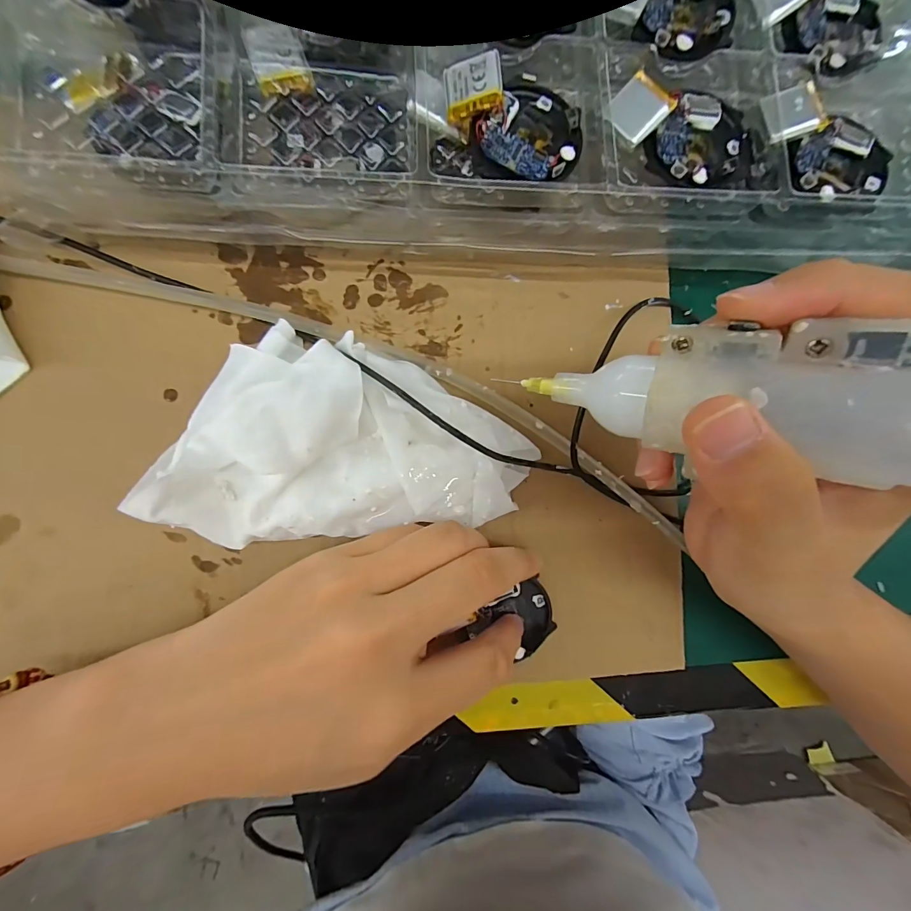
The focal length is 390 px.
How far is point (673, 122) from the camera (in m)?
0.154
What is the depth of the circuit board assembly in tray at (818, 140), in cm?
16.6
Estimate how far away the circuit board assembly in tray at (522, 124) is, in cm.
15.3
